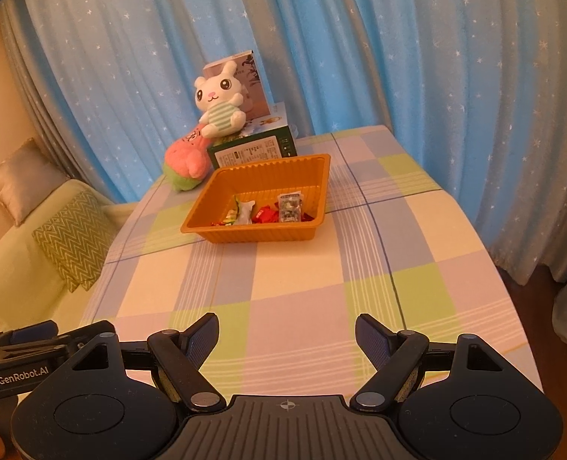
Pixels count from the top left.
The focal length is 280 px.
Question: Does the spot at pixel [438, 209] appear closer to the camera than the spot at pixel [94, 118] in this picture? Return JSON.
Answer: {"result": true}

Question: Does the spot at pixel [265, 88] appear closer to the camera than the spot at pixel [446, 215] in this picture? Return JSON.
Answer: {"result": false}

Question: Does the spot at pixel [294, 174] appear closer to the camera than the spot at pixel [489, 167] in this picture? Return JSON.
Answer: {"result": true}

Question: What depth would a depth sensor at the camera report for the spot at pixel [169, 173] (millimeters)? Return JSON.
Answer: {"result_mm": 746}

